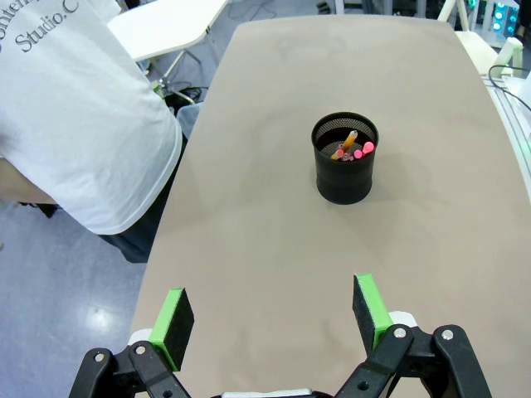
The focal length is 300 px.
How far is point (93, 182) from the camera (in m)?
0.460
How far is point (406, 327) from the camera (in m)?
0.094
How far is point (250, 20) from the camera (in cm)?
269.7
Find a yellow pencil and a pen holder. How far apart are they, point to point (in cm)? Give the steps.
Yellow pencil: pixel (353, 136), depth: about 35.8 cm
Pen holder: pixel (343, 182), depth: about 37.0 cm
Difference in the image plane: about 5.7 cm
Depth difference = 37.0 - 35.8 = 1.2 cm
Straight-line distance = sqrt(difference in the image plane^2 + depth difference^2) = sqrt(5.7^2 + 1.2^2) = 5.8 cm
